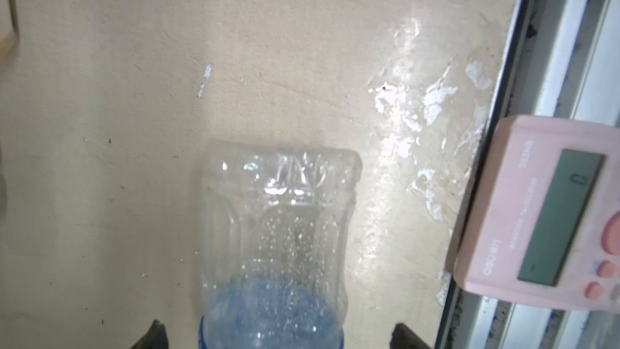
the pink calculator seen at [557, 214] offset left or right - right 0.13 metres
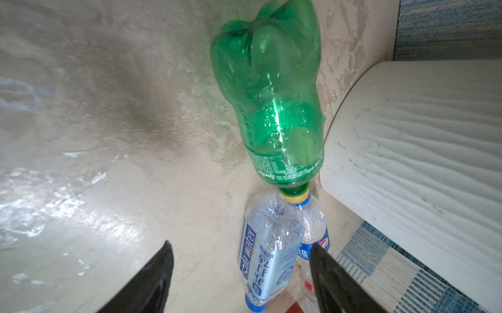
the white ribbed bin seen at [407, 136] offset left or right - right 0.17 metres
